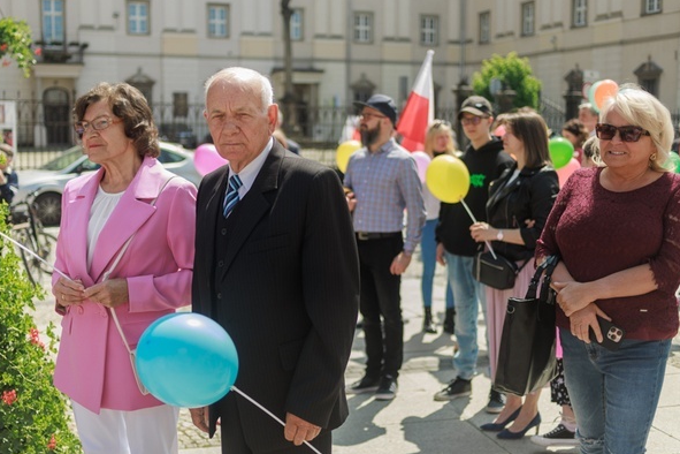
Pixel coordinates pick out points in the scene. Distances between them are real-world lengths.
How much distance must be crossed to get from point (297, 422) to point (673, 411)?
3.63 meters

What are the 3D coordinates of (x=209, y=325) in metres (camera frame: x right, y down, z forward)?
(-0.38, 0.29, 2.39)

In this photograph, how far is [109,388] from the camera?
3.09 m

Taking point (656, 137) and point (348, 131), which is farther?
point (348, 131)

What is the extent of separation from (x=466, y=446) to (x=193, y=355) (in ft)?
9.61

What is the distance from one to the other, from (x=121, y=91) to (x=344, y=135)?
532 inches

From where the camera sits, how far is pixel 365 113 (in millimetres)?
5905

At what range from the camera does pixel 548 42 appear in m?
39.7

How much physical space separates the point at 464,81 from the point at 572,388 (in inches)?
647

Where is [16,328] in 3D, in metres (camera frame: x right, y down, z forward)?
(-1.39, 0.44, 3.47)

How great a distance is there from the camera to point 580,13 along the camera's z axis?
124 feet

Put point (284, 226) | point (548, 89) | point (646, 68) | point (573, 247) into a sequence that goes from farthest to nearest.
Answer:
point (548, 89) > point (646, 68) > point (573, 247) > point (284, 226)

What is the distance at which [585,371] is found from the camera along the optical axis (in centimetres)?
326

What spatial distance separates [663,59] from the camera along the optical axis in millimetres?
33337

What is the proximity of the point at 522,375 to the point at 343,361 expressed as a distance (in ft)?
3.66

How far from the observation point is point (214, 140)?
2.66m

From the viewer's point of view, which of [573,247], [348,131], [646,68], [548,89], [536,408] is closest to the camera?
[573,247]

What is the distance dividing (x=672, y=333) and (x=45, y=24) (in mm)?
39436

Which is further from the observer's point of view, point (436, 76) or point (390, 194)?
point (436, 76)

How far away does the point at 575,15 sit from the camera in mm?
38108

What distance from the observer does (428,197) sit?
8249mm

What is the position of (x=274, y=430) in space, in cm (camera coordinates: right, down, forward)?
(-21, 66, 266)

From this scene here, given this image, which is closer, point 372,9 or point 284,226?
point 284,226
